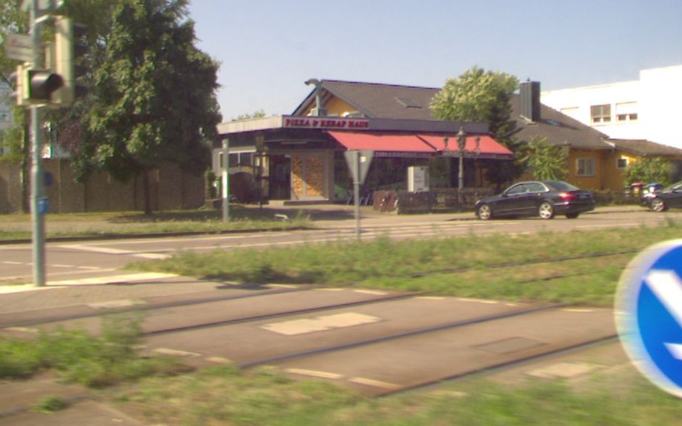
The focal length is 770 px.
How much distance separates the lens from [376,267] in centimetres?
1249

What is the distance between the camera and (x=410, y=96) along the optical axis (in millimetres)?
50555

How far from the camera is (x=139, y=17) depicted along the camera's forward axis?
28.3 m

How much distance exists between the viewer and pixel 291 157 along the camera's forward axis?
44036mm

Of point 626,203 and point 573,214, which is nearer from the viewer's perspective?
point 573,214

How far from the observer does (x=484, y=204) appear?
99.6 ft

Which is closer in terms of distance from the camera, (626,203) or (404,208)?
(404,208)

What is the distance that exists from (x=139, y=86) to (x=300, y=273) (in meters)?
18.2

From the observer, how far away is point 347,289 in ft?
34.3

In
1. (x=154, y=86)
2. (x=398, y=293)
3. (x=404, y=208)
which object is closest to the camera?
(x=398, y=293)

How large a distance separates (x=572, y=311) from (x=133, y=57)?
74.6 feet

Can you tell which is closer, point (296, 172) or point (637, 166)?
point (296, 172)

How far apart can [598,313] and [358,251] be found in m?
5.63

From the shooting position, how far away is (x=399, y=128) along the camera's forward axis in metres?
36.6

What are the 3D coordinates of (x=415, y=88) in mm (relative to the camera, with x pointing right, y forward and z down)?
(5188, 52681, -8305)

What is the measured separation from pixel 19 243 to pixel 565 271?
12.8 metres

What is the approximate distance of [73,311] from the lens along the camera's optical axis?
29.1ft

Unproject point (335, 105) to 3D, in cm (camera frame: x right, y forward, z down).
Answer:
(-37, 5010, -681)

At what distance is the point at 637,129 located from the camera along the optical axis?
2329 inches

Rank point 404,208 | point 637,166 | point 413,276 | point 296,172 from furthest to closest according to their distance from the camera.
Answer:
point 637,166
point 296,172
point 404,208
point 413,276

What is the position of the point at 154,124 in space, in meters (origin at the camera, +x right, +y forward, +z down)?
(-6.76, 27.86, -3.11)

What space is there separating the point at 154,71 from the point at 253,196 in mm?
10896

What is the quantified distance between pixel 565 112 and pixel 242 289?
5923 centimetres
